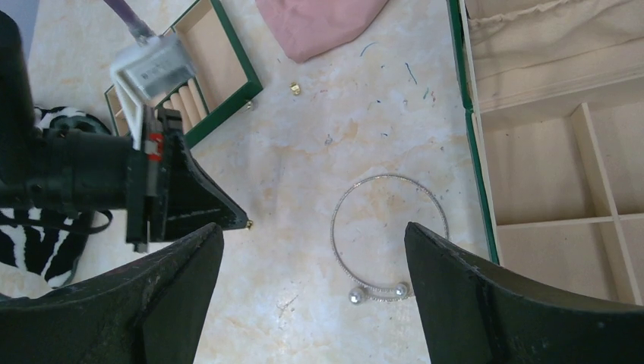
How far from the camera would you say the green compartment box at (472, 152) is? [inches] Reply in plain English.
8.9 inches.
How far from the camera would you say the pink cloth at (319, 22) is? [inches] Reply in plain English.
13.4 inches.
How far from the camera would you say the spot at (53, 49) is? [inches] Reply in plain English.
23.2 inches.
